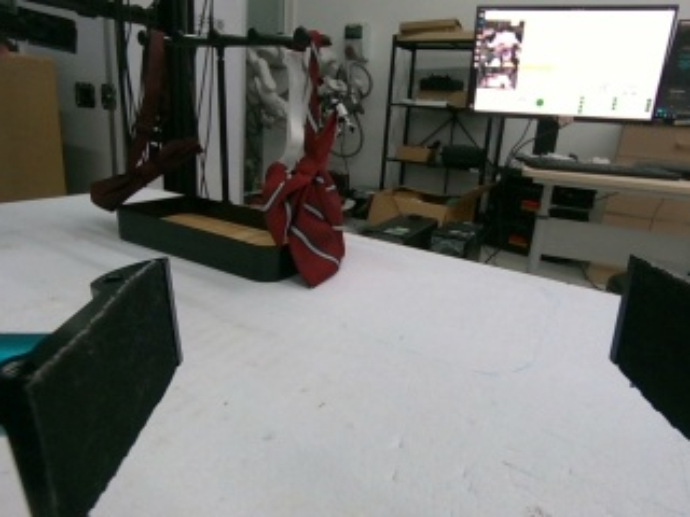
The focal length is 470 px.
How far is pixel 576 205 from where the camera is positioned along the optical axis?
2.42 m

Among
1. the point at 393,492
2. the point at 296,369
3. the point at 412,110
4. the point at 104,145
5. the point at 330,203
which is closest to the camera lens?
the point at 393,492

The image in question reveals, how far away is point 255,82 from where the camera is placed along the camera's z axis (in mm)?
2831

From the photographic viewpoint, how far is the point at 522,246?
9.089 ft

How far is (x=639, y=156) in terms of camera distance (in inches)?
84.45

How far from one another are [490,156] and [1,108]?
2597 millimetres

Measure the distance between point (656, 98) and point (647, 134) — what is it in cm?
72.3

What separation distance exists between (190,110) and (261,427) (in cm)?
139.3

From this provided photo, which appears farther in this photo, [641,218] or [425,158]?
[425,158]

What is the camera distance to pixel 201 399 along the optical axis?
0.22 meters

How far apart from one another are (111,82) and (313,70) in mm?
1892

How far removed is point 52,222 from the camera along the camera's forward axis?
1.603 feet

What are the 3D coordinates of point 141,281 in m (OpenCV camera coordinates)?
(-0.037, 0.004, 0.085)

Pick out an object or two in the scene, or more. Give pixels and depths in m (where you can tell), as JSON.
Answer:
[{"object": "striped red tie", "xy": [307, 220]}, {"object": "rack", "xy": [201, 244], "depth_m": 0.391}]

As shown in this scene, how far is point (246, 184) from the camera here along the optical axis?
3039 mm

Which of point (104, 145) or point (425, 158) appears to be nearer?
point (104, 145)

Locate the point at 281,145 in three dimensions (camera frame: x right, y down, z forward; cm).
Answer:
(-43.1, -76.5, 316.7)

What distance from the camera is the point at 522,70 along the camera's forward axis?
1.59 metres
